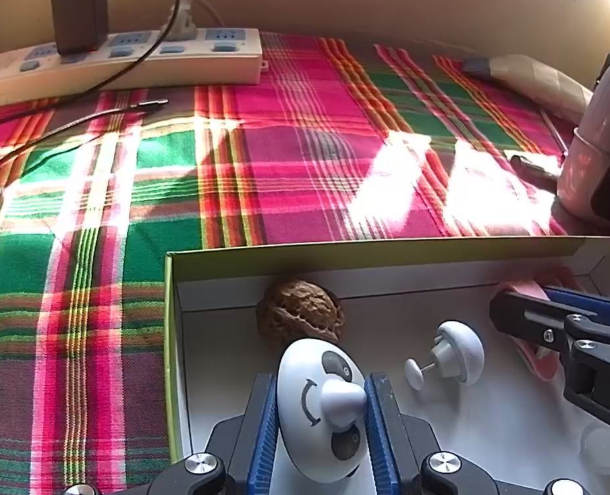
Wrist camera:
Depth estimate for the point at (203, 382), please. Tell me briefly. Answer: Estimated at 0.136 metres.
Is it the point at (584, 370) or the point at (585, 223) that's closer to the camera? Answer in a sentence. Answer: The point at (584, 370) is the nearer one.
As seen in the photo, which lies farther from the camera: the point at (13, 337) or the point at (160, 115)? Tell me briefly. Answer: The point at (160, 115), by depth.
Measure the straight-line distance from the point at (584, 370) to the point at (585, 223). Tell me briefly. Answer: Around 0.214 metres.
